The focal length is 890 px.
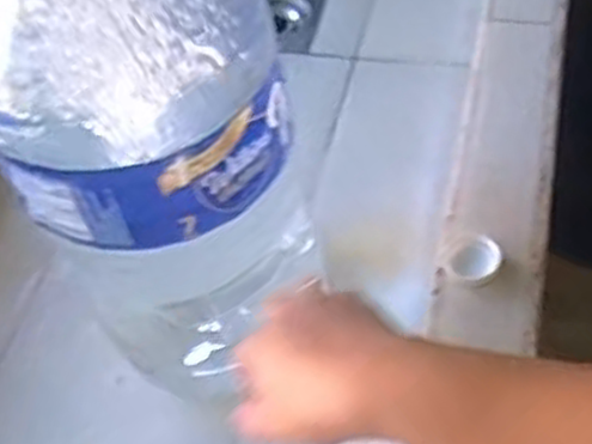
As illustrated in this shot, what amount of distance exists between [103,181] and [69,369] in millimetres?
274

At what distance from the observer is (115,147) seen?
1.590ft

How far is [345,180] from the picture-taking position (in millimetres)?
792

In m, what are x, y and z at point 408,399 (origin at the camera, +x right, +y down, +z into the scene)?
(0.053, 0.082, 0.418)

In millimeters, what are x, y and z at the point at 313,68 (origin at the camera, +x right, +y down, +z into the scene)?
(18, -151, 879)

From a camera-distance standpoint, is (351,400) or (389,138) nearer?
(351,400)

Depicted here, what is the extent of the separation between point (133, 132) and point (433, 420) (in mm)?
218

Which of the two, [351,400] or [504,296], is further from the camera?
[504,296]

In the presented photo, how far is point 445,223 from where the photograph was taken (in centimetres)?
68.0

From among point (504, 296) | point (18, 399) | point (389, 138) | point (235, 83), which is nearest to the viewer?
point (235, 83)

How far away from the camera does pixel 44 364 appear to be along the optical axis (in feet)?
2.350

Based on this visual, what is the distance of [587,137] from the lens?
128.5 cm

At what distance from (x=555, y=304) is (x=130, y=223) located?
3.395ft

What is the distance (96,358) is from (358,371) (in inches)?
12.99

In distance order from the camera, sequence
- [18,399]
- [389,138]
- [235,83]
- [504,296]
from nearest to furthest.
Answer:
[235,83] < [504,296] < [18,399] < [389,138]

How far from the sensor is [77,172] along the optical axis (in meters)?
0.479

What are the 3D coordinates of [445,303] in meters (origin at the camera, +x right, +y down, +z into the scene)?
(0.107, 0.058, 0.633)

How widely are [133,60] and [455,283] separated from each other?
0.955ft

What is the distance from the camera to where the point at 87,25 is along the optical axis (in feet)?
1.466

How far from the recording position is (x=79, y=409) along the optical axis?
688 mm

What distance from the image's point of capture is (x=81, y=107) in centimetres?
46.5

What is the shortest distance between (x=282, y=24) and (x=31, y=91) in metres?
0.490

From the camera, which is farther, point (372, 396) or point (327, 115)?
point (327, 115)
